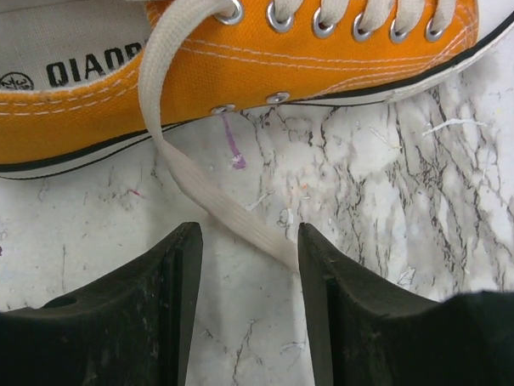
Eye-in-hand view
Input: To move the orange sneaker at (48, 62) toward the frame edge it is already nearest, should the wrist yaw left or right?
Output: right
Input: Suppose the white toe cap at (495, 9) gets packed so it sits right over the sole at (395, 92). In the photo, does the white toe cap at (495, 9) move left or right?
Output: left
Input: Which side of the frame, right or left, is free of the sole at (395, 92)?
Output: left
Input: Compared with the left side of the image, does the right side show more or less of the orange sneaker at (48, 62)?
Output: less
